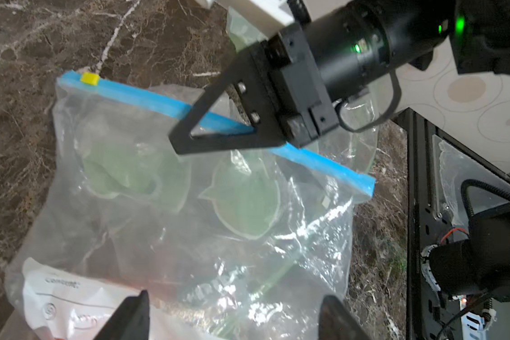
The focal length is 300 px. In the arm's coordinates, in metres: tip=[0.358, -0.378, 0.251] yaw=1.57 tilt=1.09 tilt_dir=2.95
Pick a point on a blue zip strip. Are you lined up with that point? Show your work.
Blue zip strip: at (129, 95)
Where the gripper would land if lowered straight down: (143, 337)
Error right in the picture ≈ -0.049 m
Error up in the picture ≈ 0.147 m
Picture right, in the arm's axes = (cos(yaw), sin(yaw)) = (cos(1.57), sin(1.57)) = (0.001, 1.000)
Picture up, in the arm's axes = (-sin(yaw), cos(yaw)) = (-1.000, 0.001)
Move = error right × picture right + error up × picture up = -0.049 × (0.001, 1.000) + 0.147 × (-1.000, 0.001) = (-0.147, -0.049) m
New position = tip + move = (0.358, -0.378) + (-0.147, -0.049) = (0.211, -0.427) m
Length of the move = √((-0.147)² + (-0.049)²) = 0.155 m
Lined up (within 0.02 m)? 0.155 ≥ 0.02, so no
